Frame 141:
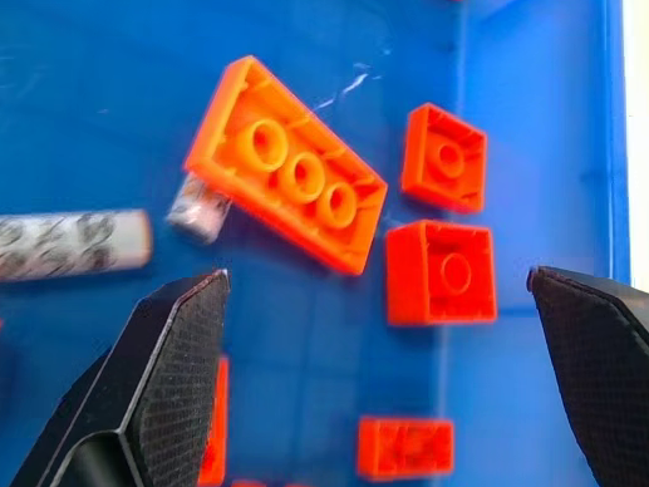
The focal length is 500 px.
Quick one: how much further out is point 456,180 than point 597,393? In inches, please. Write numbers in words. four inches
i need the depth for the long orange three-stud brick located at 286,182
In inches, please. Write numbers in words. six inches
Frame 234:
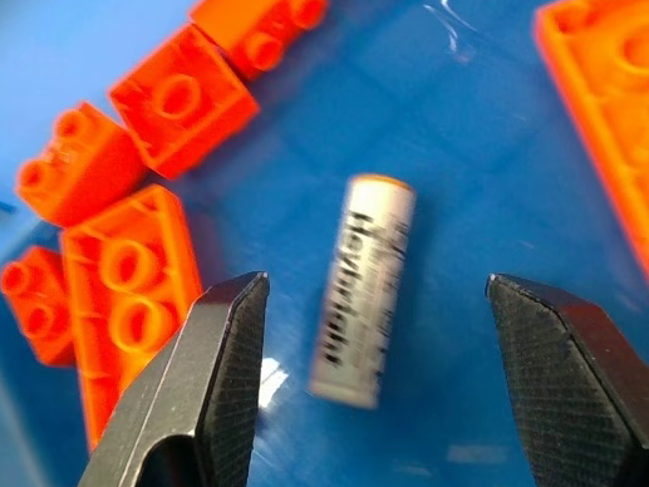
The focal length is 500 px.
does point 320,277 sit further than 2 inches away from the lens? yes
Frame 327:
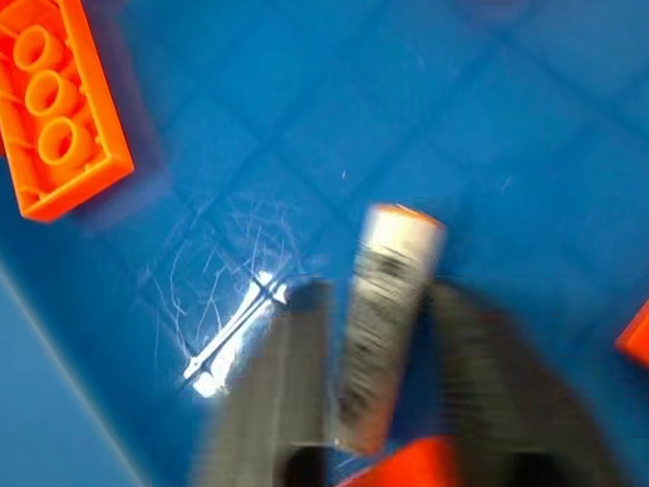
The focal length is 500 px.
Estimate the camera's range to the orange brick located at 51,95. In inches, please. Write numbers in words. six inches
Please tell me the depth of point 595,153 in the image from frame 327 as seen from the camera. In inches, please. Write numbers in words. four inches
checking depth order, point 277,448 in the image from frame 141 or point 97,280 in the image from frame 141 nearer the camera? point 97,280 in the image from frame 141
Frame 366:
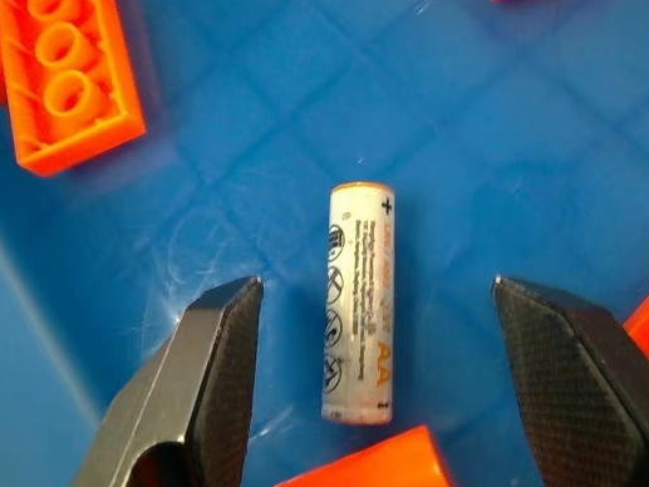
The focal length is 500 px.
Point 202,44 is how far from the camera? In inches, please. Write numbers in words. six inches
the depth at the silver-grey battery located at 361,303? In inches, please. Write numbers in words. four inches
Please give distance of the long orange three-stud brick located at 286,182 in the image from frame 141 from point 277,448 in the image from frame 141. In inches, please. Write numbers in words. three inches
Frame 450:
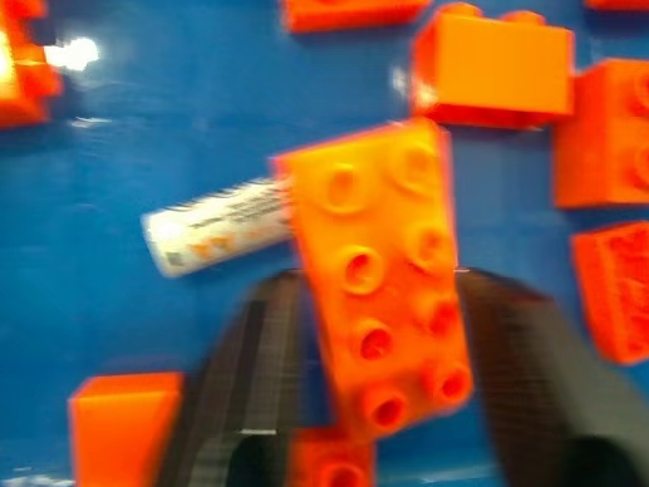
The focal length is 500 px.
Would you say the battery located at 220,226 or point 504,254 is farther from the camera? point 504,254
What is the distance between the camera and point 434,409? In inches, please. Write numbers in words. four inches
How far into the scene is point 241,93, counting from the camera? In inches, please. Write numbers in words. five inches
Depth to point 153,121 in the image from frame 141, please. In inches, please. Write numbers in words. six inches
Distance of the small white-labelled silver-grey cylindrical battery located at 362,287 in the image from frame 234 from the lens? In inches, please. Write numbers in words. four inches
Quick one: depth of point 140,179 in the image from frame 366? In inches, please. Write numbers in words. five inches
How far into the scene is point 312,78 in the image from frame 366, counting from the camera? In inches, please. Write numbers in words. five inches
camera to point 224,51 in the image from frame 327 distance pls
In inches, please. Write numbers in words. six inches
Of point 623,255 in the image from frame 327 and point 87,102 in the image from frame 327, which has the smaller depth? point 623,255 in the image from frame 327
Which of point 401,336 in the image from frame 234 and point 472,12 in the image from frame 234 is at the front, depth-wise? point 401,336 in the image from frame 234
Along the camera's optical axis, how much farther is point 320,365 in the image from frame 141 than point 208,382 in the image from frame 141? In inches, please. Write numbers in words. three inches
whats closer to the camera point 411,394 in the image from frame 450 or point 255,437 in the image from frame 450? point 255,437 in the image from frame 450
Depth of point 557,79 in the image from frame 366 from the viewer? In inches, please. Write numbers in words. five inches
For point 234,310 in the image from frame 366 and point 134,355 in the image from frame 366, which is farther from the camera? point 134,355 in the image from frame 366
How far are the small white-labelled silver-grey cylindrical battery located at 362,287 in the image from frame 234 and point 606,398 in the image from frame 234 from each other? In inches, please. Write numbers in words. two inches
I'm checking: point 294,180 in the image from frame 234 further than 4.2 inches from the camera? yes
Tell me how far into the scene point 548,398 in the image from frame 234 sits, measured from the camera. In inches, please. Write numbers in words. three inches
